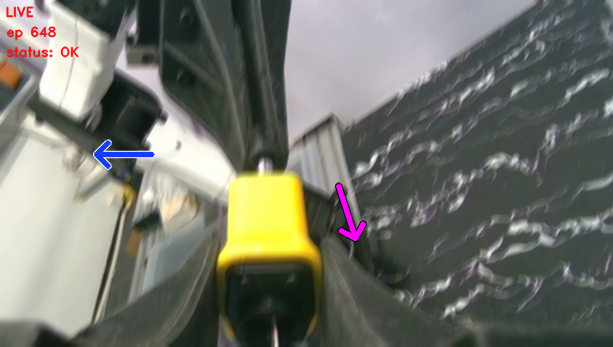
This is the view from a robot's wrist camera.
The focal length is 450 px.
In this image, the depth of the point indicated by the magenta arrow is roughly 2.2 feet.
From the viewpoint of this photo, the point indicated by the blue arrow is 1.7 feet away.
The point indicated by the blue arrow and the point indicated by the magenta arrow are 1.2 feet apart.
